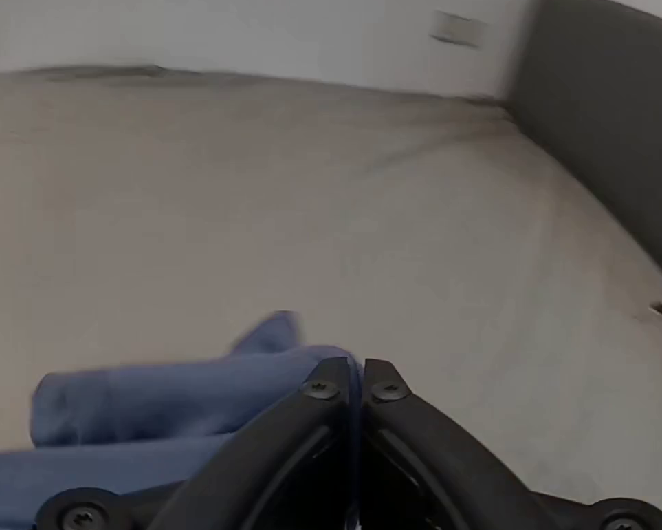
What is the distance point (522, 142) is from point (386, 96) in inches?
18.38

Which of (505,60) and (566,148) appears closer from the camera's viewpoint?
(566,148)

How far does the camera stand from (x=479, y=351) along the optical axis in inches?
19.97

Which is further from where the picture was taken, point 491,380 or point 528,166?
point 528,166

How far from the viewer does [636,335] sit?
1.779 feet

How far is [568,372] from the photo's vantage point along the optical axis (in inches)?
19.15

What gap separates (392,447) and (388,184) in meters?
0.74

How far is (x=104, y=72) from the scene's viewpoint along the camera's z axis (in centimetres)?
103.0

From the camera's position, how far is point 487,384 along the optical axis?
1.539 ft

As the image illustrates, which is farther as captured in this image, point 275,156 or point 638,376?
point 275,156

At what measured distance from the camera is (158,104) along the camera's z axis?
0.92 metres

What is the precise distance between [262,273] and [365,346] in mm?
181

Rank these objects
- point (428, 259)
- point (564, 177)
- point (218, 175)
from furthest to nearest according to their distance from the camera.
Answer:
point (564, 177), point (218, 175), point (428, 259)

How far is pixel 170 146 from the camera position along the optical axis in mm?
777

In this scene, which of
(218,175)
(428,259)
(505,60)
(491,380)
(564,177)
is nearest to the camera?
(491,380)

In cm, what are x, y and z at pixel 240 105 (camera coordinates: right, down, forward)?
(-25.0, -42.0, 97.6)

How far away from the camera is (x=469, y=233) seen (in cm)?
70.1

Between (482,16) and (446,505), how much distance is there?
4.647 ft

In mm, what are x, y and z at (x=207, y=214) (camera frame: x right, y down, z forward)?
(-209, -80, 637)

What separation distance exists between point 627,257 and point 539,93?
63.8 cm

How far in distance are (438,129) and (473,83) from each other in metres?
0.39

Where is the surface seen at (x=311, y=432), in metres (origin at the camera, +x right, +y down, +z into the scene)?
(-0.005, 0.037, 0.082)

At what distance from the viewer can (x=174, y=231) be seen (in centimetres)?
59.6
